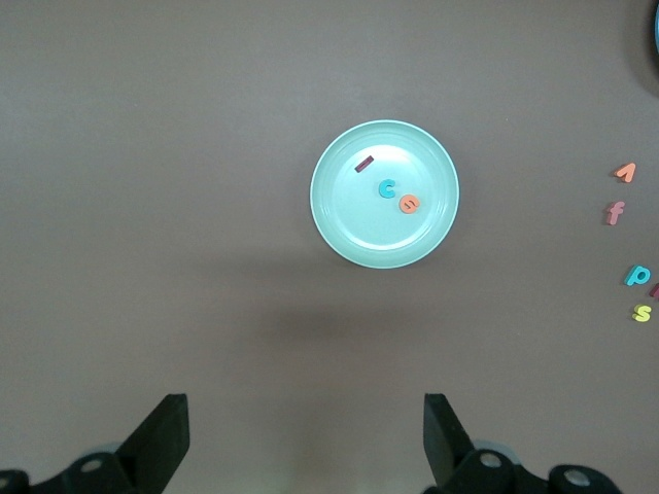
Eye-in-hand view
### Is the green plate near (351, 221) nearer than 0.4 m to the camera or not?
no

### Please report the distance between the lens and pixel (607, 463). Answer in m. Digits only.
0.624

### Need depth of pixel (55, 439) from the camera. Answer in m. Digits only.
0.639

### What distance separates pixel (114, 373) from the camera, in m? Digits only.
0.614

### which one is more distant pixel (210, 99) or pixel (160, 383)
pixel (160, 383)

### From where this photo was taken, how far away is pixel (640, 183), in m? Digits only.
0.542

